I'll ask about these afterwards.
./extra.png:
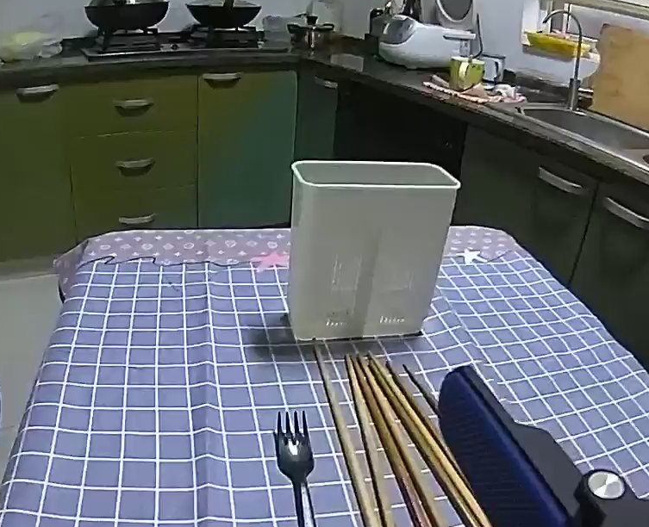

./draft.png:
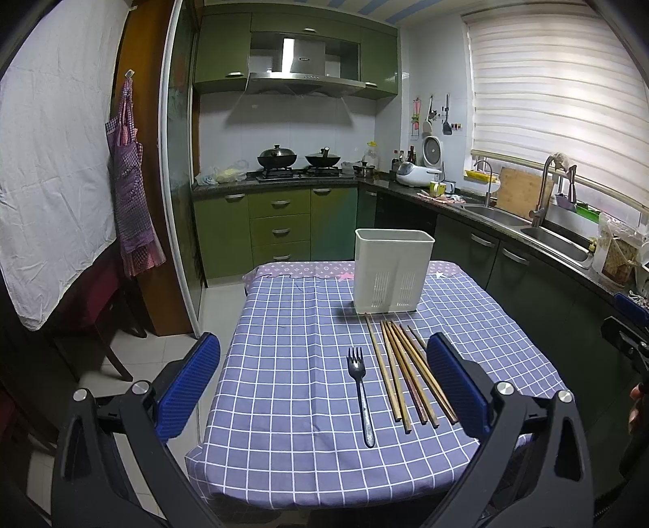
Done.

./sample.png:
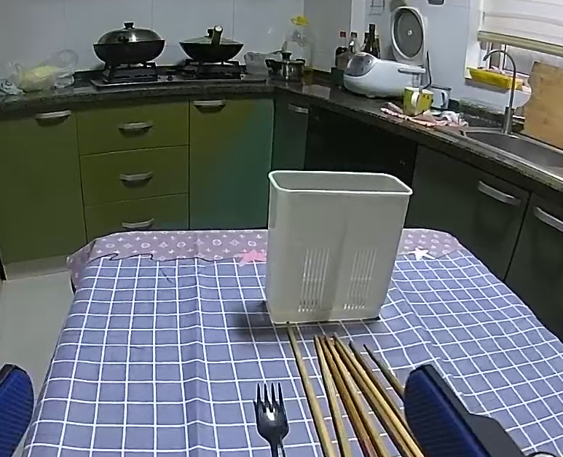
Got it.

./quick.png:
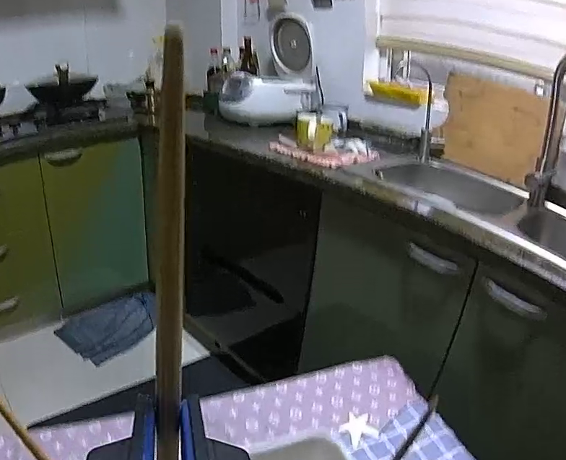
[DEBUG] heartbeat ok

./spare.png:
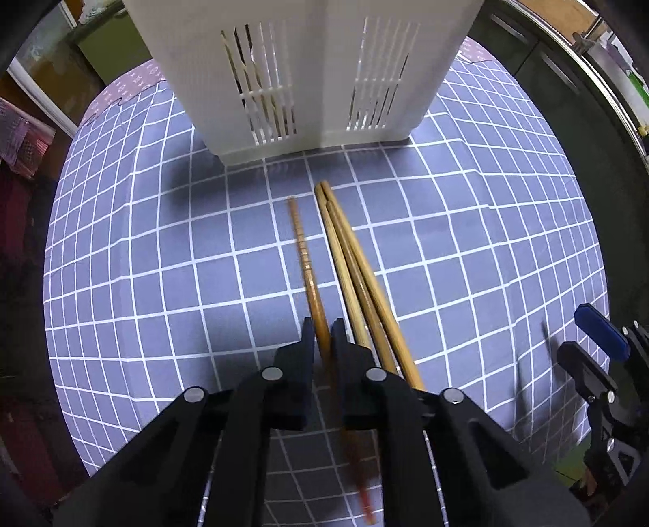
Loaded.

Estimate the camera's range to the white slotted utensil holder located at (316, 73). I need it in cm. 8.5 centimeters
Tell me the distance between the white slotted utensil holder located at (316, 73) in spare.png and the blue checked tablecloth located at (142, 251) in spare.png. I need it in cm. 14.8 centimeters
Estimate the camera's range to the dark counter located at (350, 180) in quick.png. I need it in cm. 96.6 centimeters
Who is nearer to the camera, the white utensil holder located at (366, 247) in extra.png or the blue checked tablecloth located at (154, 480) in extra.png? the blue checked tablecloth
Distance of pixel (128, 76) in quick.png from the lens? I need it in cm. 202.9 centimeters
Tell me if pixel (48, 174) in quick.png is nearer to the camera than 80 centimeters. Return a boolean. false
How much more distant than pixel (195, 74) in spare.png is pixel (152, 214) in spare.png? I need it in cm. 7.2 centimeters
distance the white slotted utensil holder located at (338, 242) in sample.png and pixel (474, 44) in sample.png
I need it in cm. 160.1 centimeters
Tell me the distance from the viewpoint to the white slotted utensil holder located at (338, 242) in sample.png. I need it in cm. 45.6 centimeters
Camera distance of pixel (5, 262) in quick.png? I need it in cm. 137.2 centimeters
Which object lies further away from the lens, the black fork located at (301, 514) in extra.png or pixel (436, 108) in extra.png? pixel (436, 108) in extra.png
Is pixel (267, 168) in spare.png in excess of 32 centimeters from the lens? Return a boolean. false
